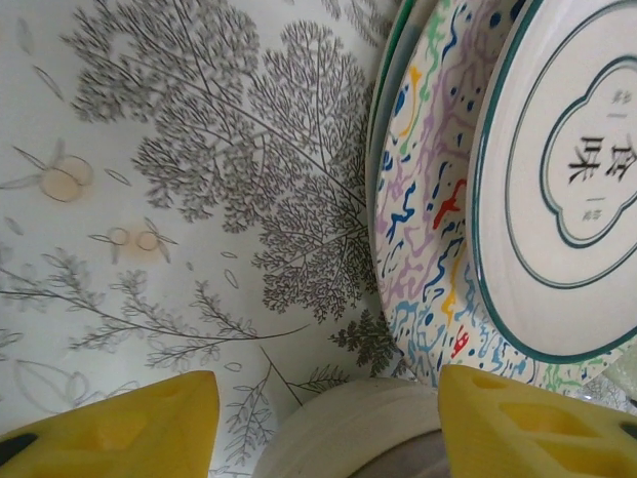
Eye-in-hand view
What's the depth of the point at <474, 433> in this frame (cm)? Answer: 7.2 cm
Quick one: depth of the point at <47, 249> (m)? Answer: 0.124 m
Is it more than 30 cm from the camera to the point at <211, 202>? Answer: no
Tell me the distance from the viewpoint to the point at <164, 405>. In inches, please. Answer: 2.9 in
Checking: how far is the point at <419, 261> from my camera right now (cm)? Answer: 16.6 cm
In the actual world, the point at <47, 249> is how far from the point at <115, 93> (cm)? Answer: 5.3 cm
